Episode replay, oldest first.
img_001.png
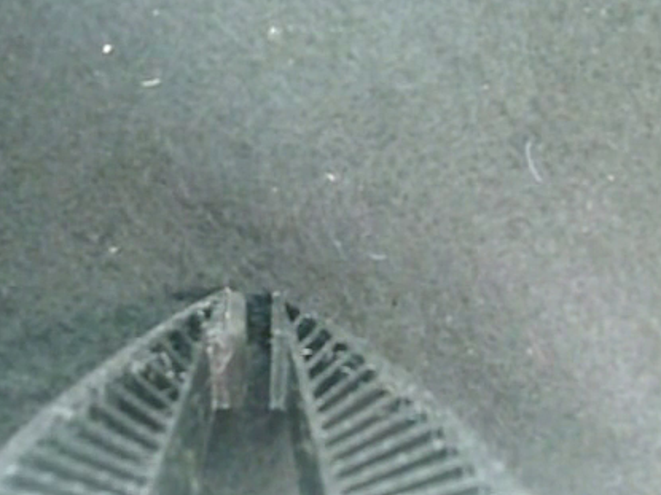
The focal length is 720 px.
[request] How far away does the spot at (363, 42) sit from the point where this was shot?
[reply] 15.1cm
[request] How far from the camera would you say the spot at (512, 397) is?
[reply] 15.4cm
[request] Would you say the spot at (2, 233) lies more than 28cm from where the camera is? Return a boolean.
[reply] false
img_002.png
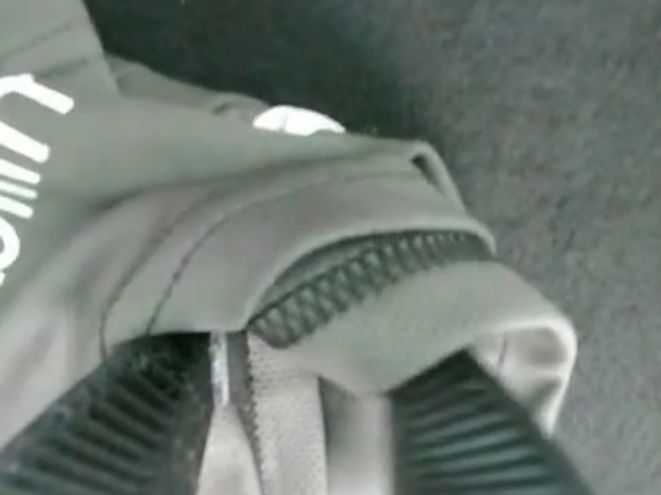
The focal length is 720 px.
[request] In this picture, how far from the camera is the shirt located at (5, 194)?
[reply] 13.1cm
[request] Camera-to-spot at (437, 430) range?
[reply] 9.7cm
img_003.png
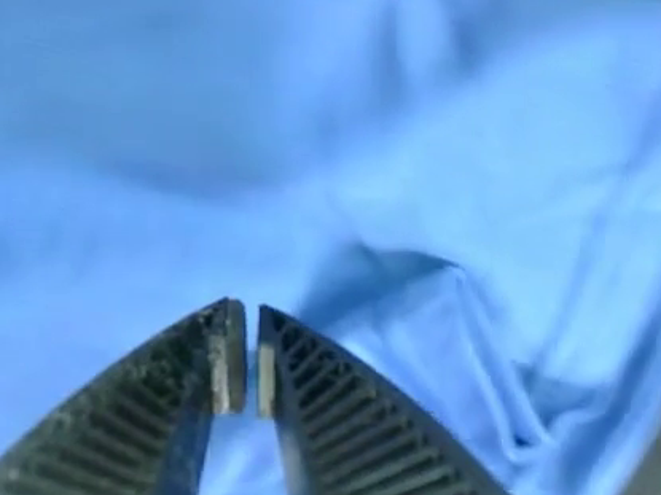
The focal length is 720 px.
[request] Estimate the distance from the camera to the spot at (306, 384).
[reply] 11.1cm
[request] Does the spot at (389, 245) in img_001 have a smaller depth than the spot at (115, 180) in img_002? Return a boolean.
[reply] false
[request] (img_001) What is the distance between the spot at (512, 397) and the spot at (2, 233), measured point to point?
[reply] 11.0cm
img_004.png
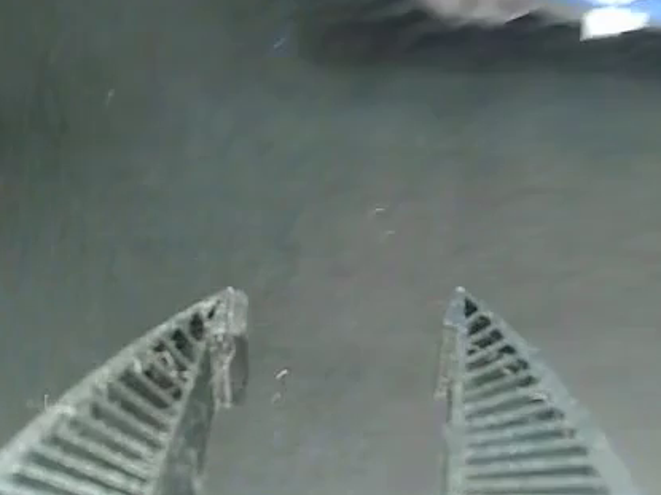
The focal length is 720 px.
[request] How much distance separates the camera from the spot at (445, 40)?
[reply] 26.5cm
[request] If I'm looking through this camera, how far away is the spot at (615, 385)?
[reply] 26.5cm
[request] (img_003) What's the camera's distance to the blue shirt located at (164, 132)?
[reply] 16.0cm
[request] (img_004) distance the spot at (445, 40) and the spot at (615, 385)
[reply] 13.9cm
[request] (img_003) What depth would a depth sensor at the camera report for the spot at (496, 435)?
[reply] 17.4cm
